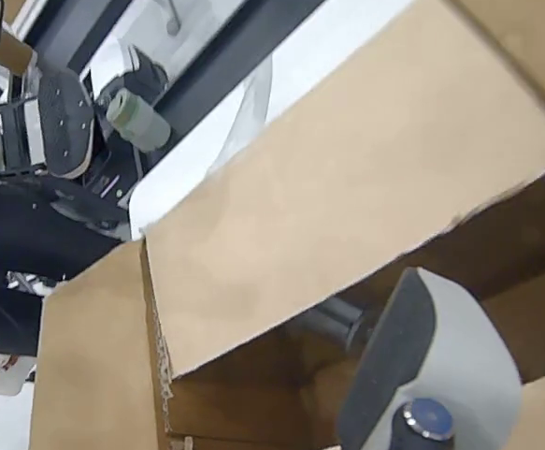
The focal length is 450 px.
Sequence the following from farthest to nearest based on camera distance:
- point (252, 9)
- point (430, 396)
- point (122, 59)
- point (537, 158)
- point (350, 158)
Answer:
point (122, 59)
point (252, 9)
point (350, 158)
point (537, 158)
point (430, 396)

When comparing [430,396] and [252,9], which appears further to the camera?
[252,9]

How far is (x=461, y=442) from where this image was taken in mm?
79

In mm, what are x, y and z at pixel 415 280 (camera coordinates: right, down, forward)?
(29, 12, 99)

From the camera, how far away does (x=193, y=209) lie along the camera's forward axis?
304 mm

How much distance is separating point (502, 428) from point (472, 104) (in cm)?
15.4

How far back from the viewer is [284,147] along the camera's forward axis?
27.0cm

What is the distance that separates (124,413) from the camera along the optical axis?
0.876ft

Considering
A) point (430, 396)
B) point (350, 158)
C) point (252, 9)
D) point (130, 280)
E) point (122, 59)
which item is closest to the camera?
point (430, 396)

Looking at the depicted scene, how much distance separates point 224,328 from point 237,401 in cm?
9.9

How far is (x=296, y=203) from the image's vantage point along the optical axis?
249mm

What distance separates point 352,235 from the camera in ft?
0.717

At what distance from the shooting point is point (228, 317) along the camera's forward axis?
251 mm

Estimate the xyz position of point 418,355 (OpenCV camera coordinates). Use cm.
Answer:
(2.6, 2.4, 8.4)

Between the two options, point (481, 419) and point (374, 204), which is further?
point (374, 204)

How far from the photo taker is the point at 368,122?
0.236m

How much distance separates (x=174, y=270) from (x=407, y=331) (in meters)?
0.222

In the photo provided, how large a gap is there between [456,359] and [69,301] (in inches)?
13.06

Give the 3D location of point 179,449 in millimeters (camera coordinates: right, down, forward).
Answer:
(-54, 136, 256)

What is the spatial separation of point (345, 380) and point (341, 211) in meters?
0.190

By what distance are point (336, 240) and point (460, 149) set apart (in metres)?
0.065

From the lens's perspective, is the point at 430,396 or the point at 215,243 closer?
the point at 430,396

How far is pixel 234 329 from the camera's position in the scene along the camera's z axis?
0.804ft
